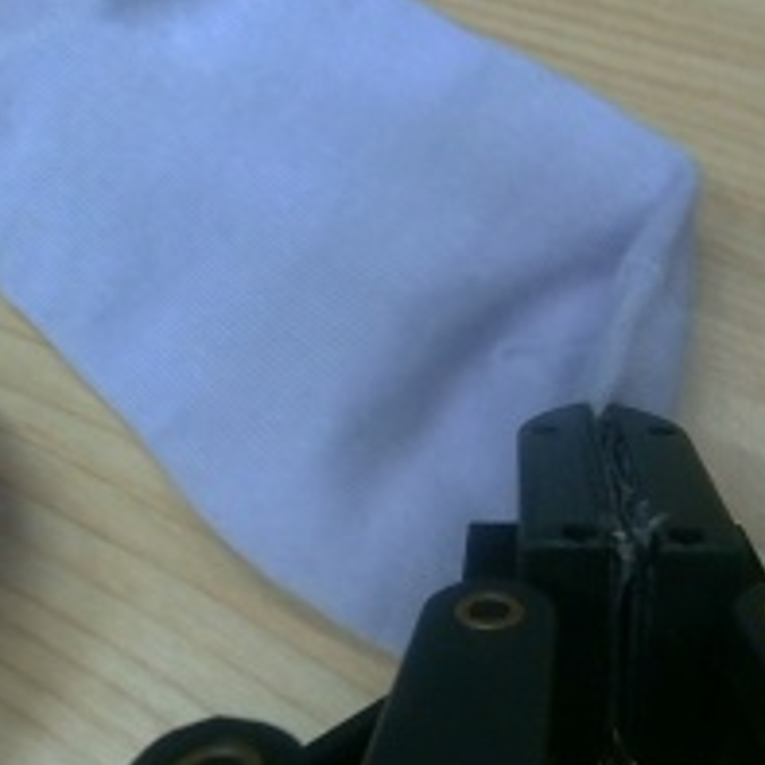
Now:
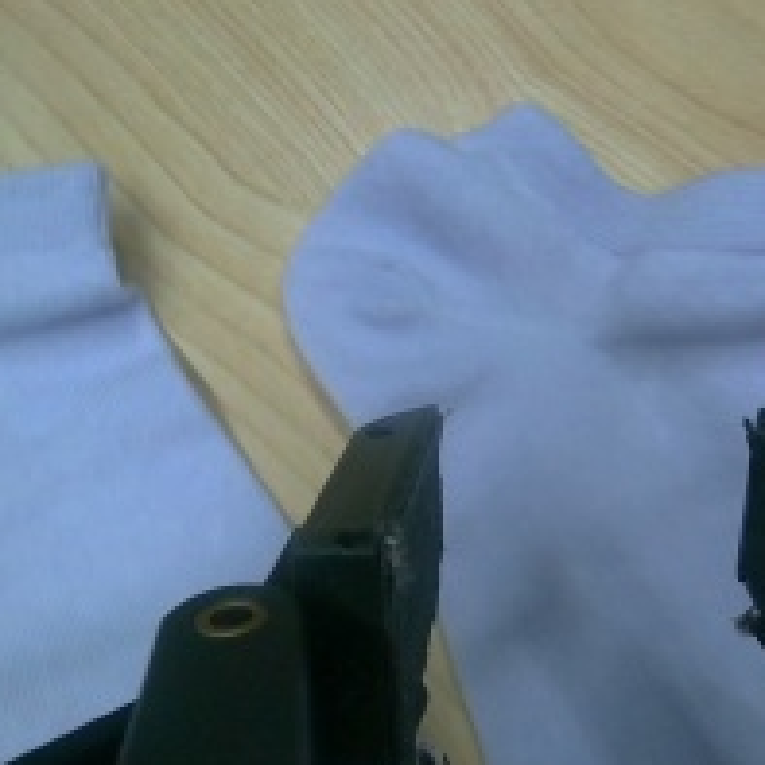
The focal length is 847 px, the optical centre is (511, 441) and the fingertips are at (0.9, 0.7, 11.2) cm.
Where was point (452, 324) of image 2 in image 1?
out of view
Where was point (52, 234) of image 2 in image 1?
out of view
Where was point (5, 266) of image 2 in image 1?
out of view
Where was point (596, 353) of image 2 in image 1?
[106, 24]
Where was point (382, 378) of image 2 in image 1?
out of view
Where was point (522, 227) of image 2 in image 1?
out of view
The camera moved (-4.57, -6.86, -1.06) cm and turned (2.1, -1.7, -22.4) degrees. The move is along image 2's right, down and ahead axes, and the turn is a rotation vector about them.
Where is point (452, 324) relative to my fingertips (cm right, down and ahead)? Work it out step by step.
Same point in image 1: out of view, so can't triangulate
Depth by eye ≈ 16.5 cm
Right of the camera = (x - centre x) * depth / focal length = (452 - 511) * 16.5 / 847 = -1.1 cm
Down from the camera = (y - centre y) * depth / focal length = (324 - 441) * 16.5 / 847 = -2.3 cm
From the fingertips = (right, down, depth) - fingertips = (-1.1, -2.3, 16.5) - (0.9, 0.7, 11.2) = (-2.0, -3.0, 5.3) cm
Would closing now pinch that exact spot? no
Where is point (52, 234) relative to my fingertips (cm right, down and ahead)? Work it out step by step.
Same point in image 1: out of view, so can't triangulate
Depth by eye ≈ 15.2 cm
Right of the camera = (x - centre x) * depth / focal length = (52 - 511) * 15.2 / 847 = -8.2 cm
Down from the camera = (y - centre y) * depth / focal length = (234 - 441) * 15.2 / 847 = -3.7 cm
From the fingertips = (right, down, depth) - fingertips = (-8.2, -3.7, 15.2) - (0.9, 0.7, 11.2) = (-9.1, -4.4, 4.0) cm
Would closing now pinch that exact spot? no
